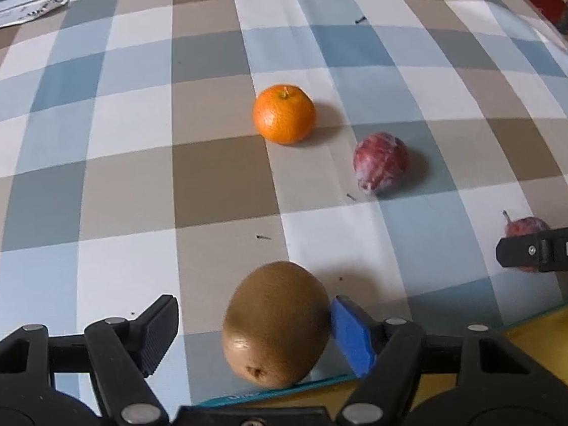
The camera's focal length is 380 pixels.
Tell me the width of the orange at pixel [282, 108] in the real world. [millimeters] 41
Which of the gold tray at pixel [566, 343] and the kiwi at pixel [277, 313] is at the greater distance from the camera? gold tray
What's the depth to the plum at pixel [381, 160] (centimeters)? 21.2
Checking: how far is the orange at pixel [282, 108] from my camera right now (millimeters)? 229
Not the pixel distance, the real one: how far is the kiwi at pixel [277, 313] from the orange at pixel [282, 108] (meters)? 0.138
